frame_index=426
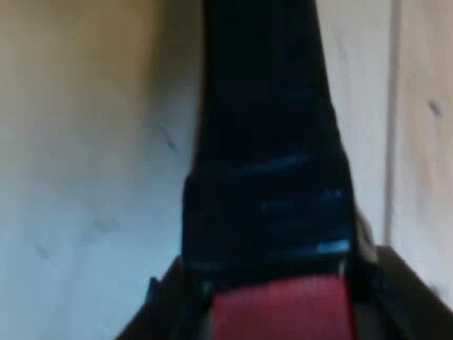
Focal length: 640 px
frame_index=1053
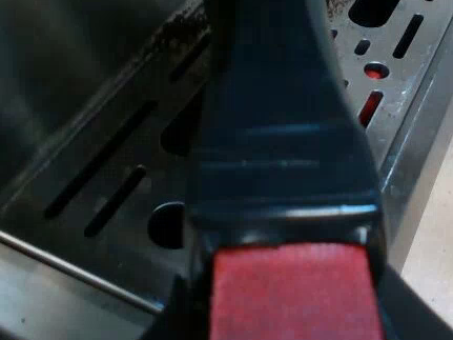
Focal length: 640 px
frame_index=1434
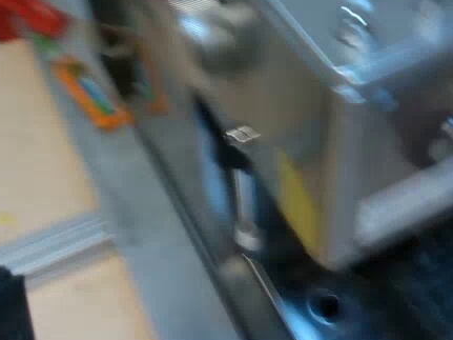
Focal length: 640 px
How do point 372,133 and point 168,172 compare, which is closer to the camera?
point 372,133
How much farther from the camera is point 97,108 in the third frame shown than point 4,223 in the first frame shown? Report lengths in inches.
11.3 inches
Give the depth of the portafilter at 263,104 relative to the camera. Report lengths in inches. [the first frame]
around 4.6 inches
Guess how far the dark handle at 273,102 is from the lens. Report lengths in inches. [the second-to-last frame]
around 3.6 inches
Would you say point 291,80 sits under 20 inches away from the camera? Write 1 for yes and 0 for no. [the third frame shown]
1
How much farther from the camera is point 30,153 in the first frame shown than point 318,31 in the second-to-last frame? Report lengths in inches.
5.3 inches
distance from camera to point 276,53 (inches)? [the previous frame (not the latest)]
around 4.0 inches
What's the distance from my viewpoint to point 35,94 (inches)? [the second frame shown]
around 8.7 inches
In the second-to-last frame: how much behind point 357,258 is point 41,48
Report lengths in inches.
around 5.4 inches
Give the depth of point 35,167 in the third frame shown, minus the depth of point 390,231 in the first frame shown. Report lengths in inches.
13.4 inches
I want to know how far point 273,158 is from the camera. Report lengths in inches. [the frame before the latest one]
around 3.3 inches
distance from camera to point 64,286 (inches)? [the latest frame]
around 19.6 inches
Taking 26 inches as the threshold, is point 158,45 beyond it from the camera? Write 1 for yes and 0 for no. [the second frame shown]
0
